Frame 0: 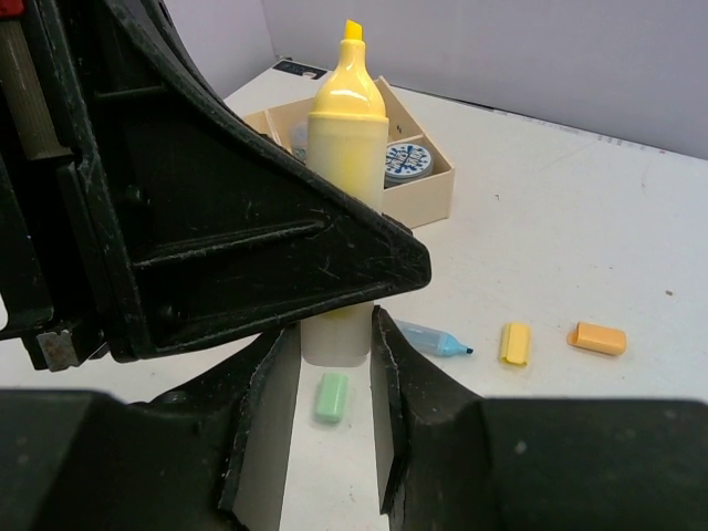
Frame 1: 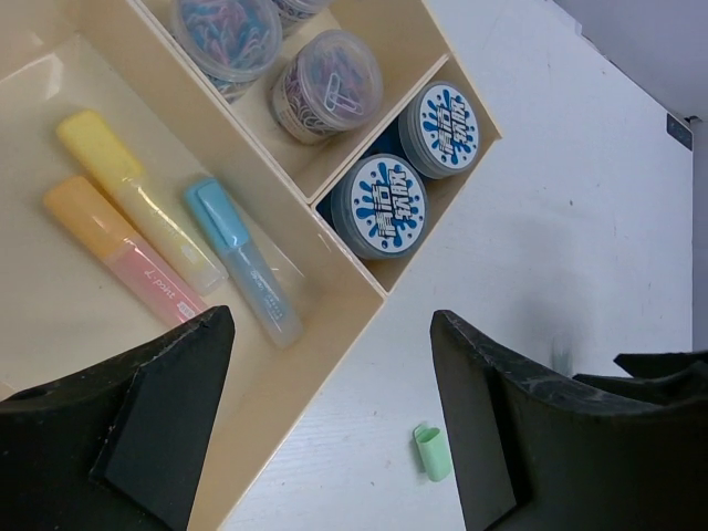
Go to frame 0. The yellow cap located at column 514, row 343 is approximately 2.4 centimetres in width.
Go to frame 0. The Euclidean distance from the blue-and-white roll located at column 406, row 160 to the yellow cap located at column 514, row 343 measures 22.2 centimetres.
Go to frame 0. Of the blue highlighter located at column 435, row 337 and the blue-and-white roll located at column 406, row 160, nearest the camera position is the blue highlighter.
